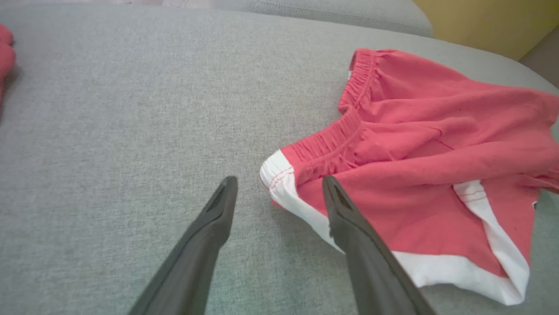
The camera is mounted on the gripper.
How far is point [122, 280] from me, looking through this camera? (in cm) around 10.9 centimetres
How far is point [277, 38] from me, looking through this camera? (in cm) around 26.1 centimetres
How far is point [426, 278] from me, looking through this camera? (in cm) around 12.9 centimetres
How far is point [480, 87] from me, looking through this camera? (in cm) around 23.2 centimetres
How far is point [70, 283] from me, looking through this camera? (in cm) around 10.3 centimetres
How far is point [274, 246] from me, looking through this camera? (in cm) around 13.1 centimetres
